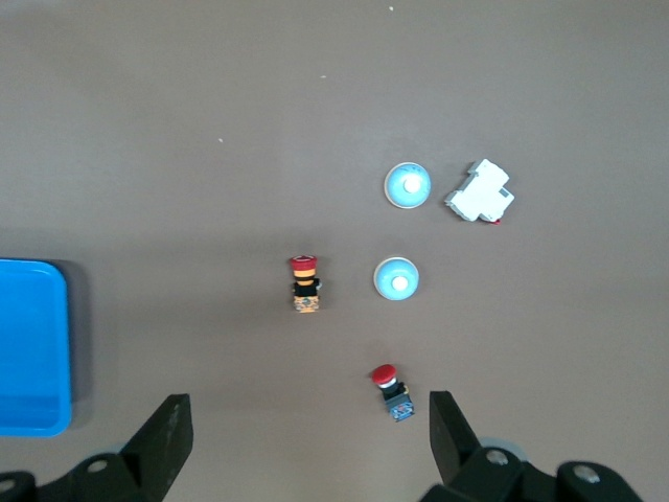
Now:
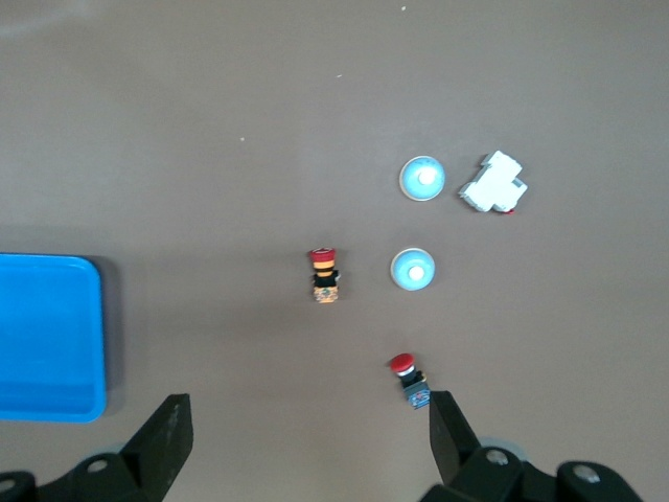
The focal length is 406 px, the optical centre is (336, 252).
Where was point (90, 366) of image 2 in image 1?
[55, 376]
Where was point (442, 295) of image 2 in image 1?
[426, 305]
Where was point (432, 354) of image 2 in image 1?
[414, 365]
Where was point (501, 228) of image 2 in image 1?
[487, 238]
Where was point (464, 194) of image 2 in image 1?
[450, 202]
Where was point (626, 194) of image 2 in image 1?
[612, 205]
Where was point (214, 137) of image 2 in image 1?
[191, 137]
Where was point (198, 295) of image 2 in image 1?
[171, 303]
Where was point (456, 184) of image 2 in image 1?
[442, 192]
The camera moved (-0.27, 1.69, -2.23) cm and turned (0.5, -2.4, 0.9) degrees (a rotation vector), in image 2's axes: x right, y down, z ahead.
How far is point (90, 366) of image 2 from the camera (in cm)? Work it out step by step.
Match in image 1: (55, 376)
Lens distortion: small
Without the rotation = (55, 376) rotated by (-0.5, 2.4, -0.9) degrees = (81, 381)
Shift in y = 381 - 366 = 15 px
Pixels from centre = 381 - 252 = 129 px
Depth = (focal length * move down - pixels from centre * move ahead) / shift = (406 * 1.69 - 129 * (-2.23)) / 15 = (686.14 - (-287.67)) / 15 = 973.81 / 15 = 64.9 cm
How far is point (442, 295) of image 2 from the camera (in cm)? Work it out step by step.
Match in image 1: (426, 305)
Lens distortion: small
Without the rotation = (426, 305) rotated by (-0.5, 2.4, -0.9) degrees = (445, 308)
Shift in y = 308 - 295 = 13 px
Pixels from centre = 308 - 252 = 56 px
Depth = (focal length * move down - pixels from centre * move ahead) / shift = (406 * 1.69 - 56 * (-2.23)) / 13 = (686.14 - (-124.88)) / 13 = 811.02 / 13 = 62.4 cm
